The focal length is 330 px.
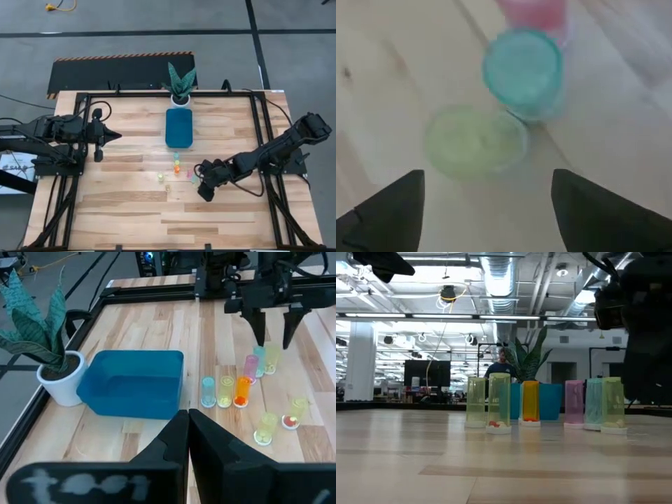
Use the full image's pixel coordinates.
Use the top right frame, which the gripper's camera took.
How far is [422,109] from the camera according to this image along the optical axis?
166 mm

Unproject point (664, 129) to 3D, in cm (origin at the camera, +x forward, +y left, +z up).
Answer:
(14.2, -6.5, -0.1)

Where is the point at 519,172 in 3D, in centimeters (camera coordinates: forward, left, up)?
(15.4, -0.7, -2.2)

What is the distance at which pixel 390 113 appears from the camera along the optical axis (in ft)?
0.56

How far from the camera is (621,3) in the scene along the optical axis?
0.15 meters

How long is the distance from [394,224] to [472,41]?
11.2cm

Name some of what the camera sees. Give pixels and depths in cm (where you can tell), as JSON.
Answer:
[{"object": "teal bottle", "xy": [523, 70], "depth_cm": 9.3}, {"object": "yellow-green bottle", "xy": [475, 140]}]

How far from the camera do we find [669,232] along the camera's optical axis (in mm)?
69

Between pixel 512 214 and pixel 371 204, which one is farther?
pixel 512 214

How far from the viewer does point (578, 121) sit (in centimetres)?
15.0

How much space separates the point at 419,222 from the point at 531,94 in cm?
5.0

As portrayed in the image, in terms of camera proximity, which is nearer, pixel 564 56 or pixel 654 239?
pixel 654 239

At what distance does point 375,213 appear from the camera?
2.73 inches

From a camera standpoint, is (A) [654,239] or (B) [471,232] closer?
(A) [654,239]

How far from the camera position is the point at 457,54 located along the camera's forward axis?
6.42 inches

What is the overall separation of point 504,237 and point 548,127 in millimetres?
55

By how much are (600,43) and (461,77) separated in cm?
6.5

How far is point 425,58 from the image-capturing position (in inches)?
6.56
